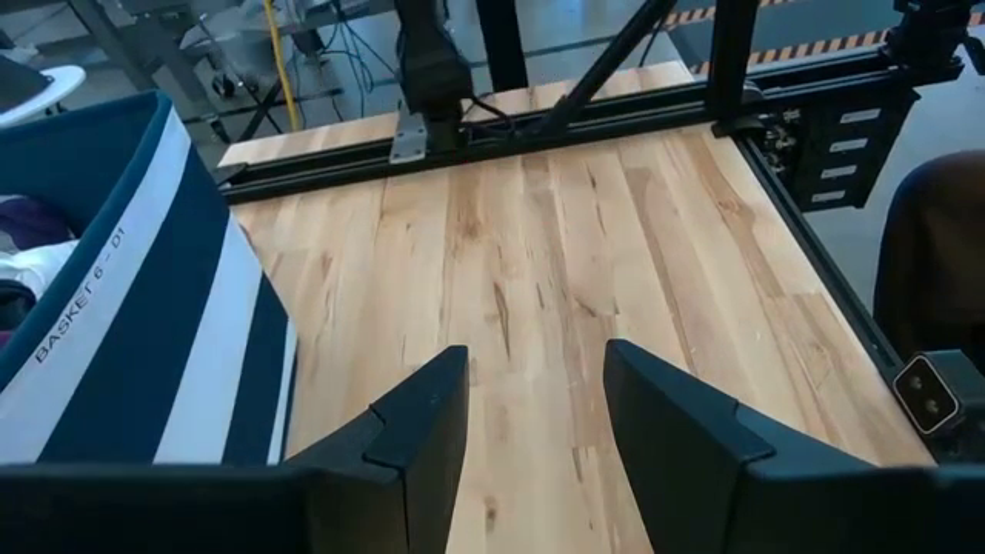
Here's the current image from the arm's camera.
1. What about the white garment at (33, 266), within 0.57 meters of the jaw tips?
Yes.
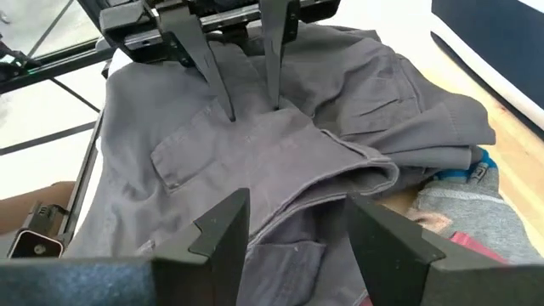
2. What about the cloth at (293, 152), within 0.09 meters of the jaw tips?
Yes.
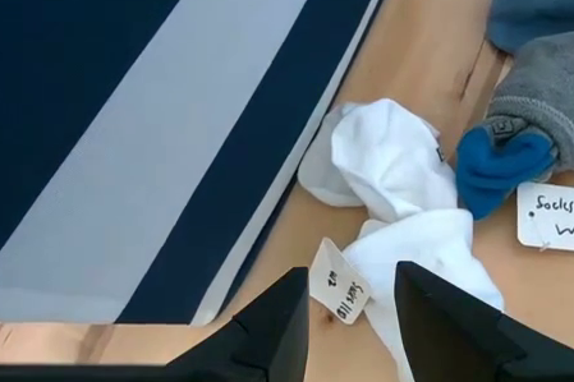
3. What about the grey sock at (541, 8), within 0.1 meters of the jaw tips?
No.
